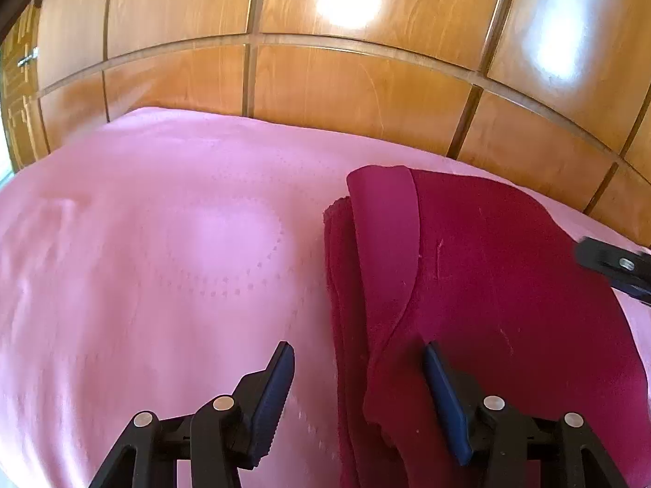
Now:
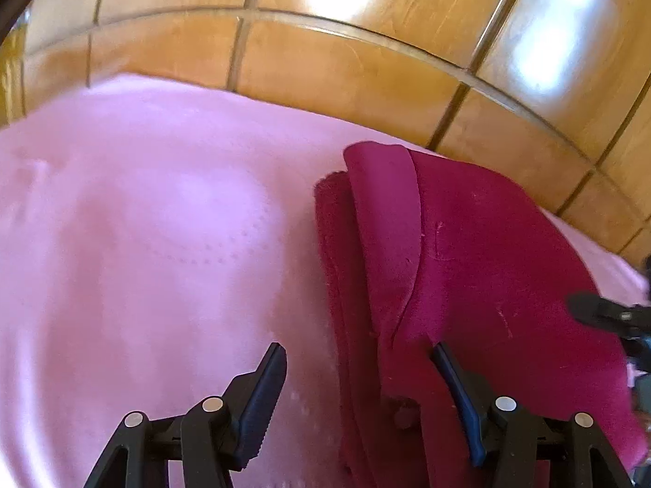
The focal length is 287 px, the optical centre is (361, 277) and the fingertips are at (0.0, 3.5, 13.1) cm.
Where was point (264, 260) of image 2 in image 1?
[276, 291]
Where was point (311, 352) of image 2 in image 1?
[318, 376]
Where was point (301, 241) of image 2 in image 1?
[312, 271]
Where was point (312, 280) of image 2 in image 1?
[322, 311]
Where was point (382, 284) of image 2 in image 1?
[376, 306]
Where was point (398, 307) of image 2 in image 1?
[390, 327]
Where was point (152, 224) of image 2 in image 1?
[174, 259]
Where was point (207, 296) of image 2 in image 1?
[225, 328]
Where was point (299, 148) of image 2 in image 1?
[313, 172]
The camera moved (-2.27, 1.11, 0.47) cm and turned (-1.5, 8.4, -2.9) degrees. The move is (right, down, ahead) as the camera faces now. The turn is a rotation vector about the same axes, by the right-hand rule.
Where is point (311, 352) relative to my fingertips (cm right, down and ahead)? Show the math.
Same point in image 1: (318, 376)
Lens distortion: small
Corrected for the turn = (318, 376) rotated by (1.5, -8.4, 2.9) degrees = (269, 368)
Shift in x = 269 - 311 = -42 px
Pixels from centre = 269 - 361 = -92 px
Depth = (focal length * move right - pixels from centre * move ahead) / shift = (287 * (-2.27) - (-92) * 0.47) / (-42) = (-651.49 - (-43.24)) / (-42) = -608.25 / (-42) = 14.5 cm
Right of the camera = (x - centre x) * depth / focal length = (311 - 361) * 14.5 / 287 = -2.5 cm
Down from the camera = (y - centre y) * depth / focal length = (352 - 277) * 14.5 / 287 = 3.8 cm
From the fingertips = (right, down, depth) - fingertips = (-2.5, 3.8, 14.5) - (0.0, 3.5, 13.1) = (-2.5, 0.3, 1.4) cm
Is that point where the fingertips would close? maybe
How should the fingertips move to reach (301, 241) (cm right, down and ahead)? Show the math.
Same point in image 1: (312, 271)
Lens distortion: small
Corrected for the turn = (312, 271) rotated by (1.5, -8.4, 2.9) degrees = (268, 259)
Shift in x = 268 - 301 = -33 px
Pixels from centre = 268 - 361 = -93 px
Depth = (focal length * move right - pixels from centre * move ahead) / shift = (287 * (-2.27) - (-93) * 0.47) / (-33) = (-651.49 - (-43.71)) / (-33) = -607.78 / (-33) = 18.4 cm
Right of the camera = (x - centre x) * depth / focal length = (301 - 361) * 18.4 / 287 = -3.8 cm
Down from the camera = (y - centre y) * depth / focal length = (241 - 277) * 18.4 / 287 = -2.3 cm
From the fingertips = (right, down, depth) - fingertips = (-3.8, -2.3, 18.4) - (0.0, 3.5, 13.1) = (-3.8, -5.8, 5.3) cm
Is that point where the fingertips would close? no
